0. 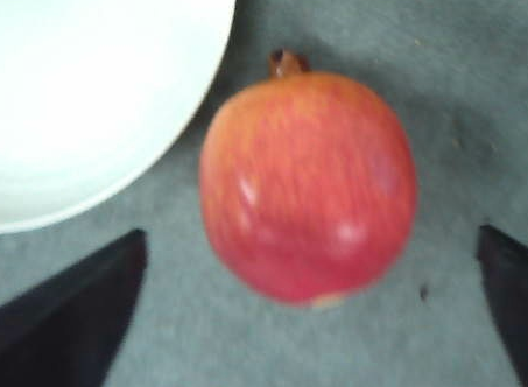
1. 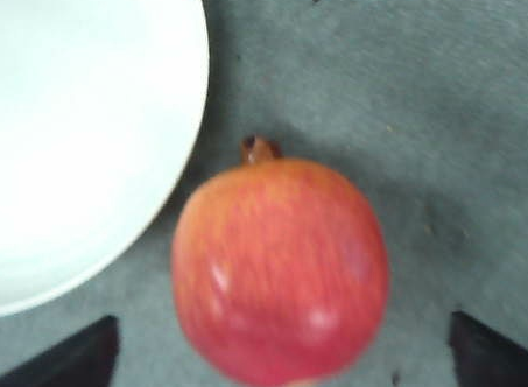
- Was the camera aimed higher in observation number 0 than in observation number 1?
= no
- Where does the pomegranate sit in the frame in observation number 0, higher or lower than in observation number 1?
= higher
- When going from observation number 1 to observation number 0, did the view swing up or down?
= down
